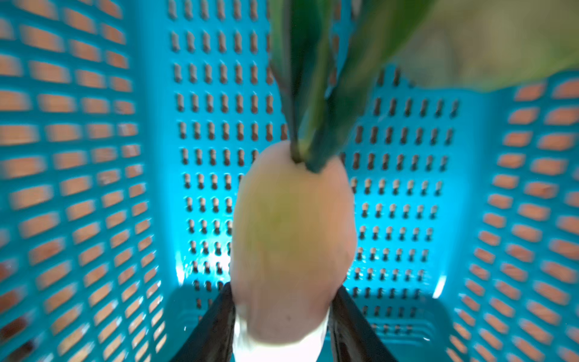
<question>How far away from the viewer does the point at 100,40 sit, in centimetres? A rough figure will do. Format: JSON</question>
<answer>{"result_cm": 9}</answer>
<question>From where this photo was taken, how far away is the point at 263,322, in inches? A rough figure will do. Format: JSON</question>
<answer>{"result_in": 3}</answer>
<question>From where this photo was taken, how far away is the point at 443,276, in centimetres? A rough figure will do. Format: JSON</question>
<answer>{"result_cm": 14}</answer>
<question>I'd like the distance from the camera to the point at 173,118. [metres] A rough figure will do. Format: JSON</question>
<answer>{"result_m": 0.12}</answer>
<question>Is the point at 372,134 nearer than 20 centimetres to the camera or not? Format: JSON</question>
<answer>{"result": true}</answer>
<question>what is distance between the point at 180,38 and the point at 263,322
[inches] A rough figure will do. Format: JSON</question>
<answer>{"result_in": 5}</answer>
